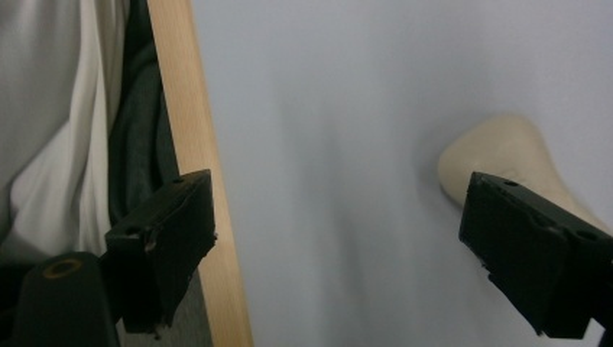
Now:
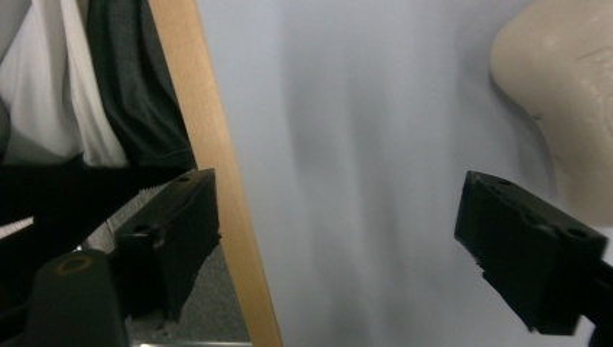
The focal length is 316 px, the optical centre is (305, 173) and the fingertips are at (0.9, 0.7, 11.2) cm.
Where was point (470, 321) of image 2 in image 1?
out of view
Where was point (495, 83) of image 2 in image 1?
[445, 189]
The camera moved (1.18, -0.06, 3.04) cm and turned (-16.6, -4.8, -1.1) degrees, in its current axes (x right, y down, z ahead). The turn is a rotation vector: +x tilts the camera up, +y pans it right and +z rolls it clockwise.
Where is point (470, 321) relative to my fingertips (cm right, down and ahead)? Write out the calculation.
Match in image 1: out of view, so can't triangulate
Depth ≈ 17.3 cm
Right of the camera = (x − centre x) × depth / focal length = (470 − 305) × 17.3 / 316 = 9.0 cm
Down from the camera = (y − centre y) × depth / focal length = (321 − 173) × 17.3 / 316 = 8.1 cm
Offset = (right, down, depth) − fingertips = (9.0, 8.1, 17.3) − (0.9, 0.7, 11.2) = (8.1, 7.4, 6.1) cm
If I closed now, would that point be between the fingertips? no
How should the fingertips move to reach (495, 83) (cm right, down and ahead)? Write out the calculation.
Match in image 1: (445, 189)
Lens distortion: small, but the point shifts too little to triangulate reliably
Depth ≈ 13.2 cm
Right of the camera = (x − centre x) × depth / focal length = (495 − 305) × 13.2 / 316 = 7.9 cm
Down from the camera = (y − centre y) × depth / focal length = (83 − 173) × 13.2 / 316 = -3.8 cm
Offset = (right, down, depth) − fingertips = (7.9, -3.8, 13.2) − (0.9, 0.7, 11.2) = (7.0, -4.5, 2.0) cm
If I closed now, would that point be between the fingertips? no
